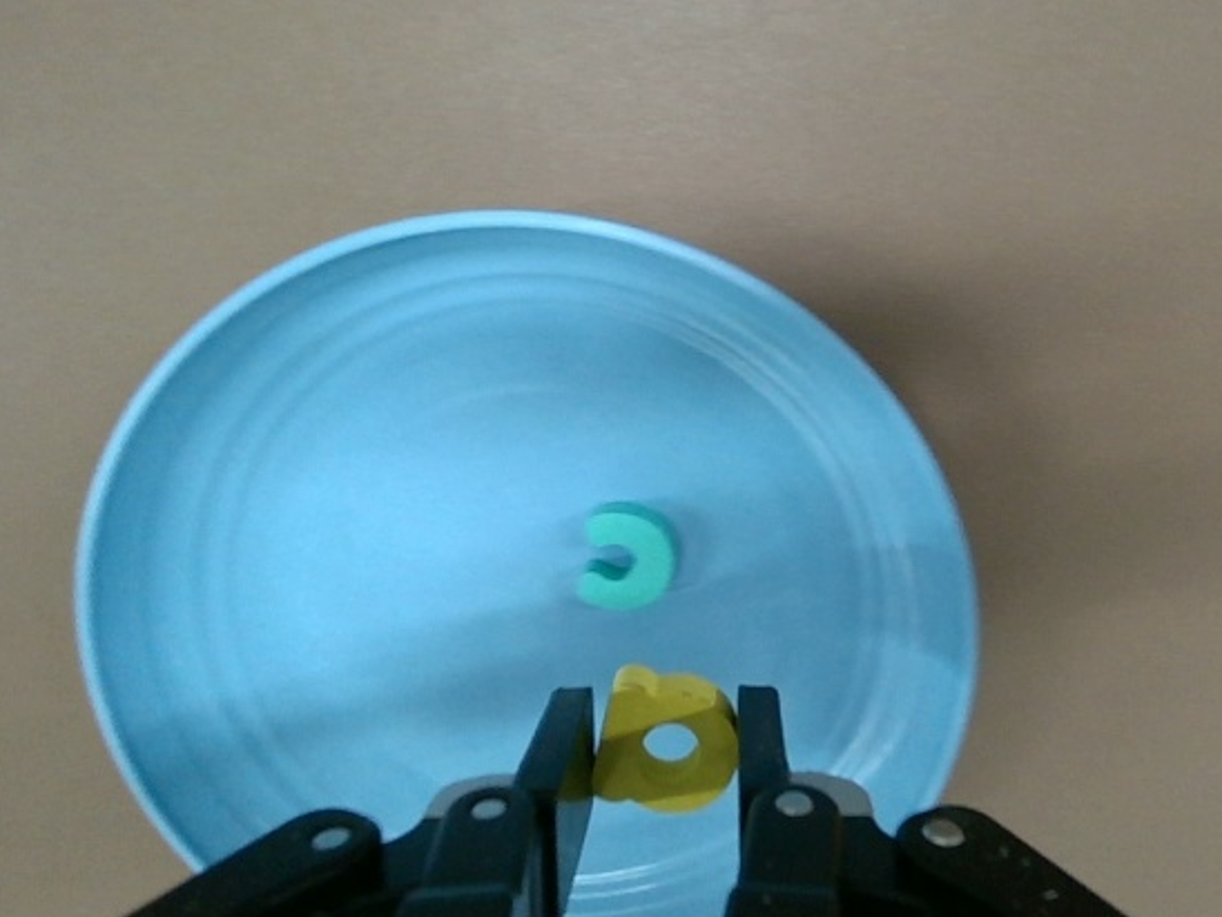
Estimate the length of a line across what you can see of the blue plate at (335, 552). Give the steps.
Physical size ≈ 18.5 cm
Opposite edges: (79, 553), (950, 504)
Size in pixels = √((950 - 79)² + (553 - 504)²) = 872 px
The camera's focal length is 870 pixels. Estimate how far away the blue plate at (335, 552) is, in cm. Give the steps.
Distance from the camera = focal length · physical size / size in pixels = 870 · 18.5 / 872 = 18.5 cm
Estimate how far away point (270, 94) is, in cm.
18.3
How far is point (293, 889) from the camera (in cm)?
9.9
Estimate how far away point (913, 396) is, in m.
0.203
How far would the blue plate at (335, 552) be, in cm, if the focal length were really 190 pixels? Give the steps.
Distance from the camera = focal length · physical size / size in pixels = 190 · 18.5 / 872 = 4.0 cm
